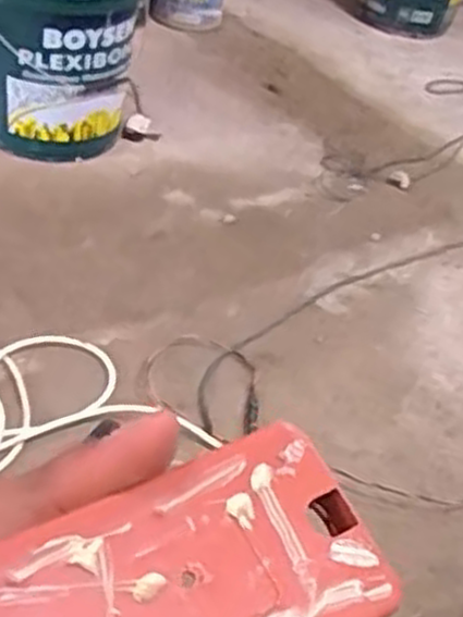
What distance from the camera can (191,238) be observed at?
139.9 cm

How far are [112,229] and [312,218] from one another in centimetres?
36.7

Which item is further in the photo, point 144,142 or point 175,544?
point 144,142

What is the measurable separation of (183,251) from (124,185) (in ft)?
0.723

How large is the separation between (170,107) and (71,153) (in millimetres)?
304

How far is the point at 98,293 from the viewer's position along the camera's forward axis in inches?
48.32

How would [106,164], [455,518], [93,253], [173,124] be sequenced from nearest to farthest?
[455,518], [93,253], [106,164], [173,124]

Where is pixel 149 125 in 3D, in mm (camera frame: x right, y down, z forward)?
(-162, -356, 1695)

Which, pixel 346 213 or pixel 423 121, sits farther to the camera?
pixel 423 121

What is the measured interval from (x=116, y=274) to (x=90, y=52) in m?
0.388

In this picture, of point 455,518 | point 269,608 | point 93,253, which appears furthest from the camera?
point 93,253

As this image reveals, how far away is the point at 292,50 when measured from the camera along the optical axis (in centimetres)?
209.3

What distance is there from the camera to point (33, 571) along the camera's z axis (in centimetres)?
17.4

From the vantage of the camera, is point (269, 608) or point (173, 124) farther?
point (173, 124)

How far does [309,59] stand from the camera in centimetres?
207.3

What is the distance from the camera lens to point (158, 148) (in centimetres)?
161.8

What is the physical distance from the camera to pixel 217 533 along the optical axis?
196 mm

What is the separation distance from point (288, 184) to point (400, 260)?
0.895ft

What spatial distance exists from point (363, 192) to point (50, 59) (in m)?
0.612

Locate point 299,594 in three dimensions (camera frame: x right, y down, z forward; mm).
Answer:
(16, 67, 193)

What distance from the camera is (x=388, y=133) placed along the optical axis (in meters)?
1.835

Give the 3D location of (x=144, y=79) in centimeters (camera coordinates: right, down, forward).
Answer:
(-18.3, -47.0, 180.0)

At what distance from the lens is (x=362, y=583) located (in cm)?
20.1
